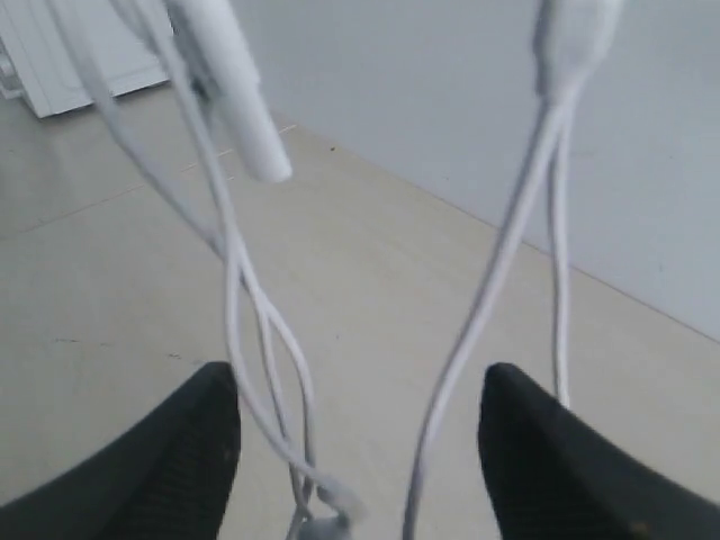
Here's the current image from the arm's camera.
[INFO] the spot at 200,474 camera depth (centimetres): 9.4
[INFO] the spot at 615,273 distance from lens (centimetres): 51.9
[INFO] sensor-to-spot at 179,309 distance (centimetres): 57.3
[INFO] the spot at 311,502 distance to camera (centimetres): 39.1
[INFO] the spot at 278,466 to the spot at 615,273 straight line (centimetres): 34.5
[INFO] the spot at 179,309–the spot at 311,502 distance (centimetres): 26.3
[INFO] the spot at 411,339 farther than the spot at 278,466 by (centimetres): 8.9
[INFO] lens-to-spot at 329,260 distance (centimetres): 61.5
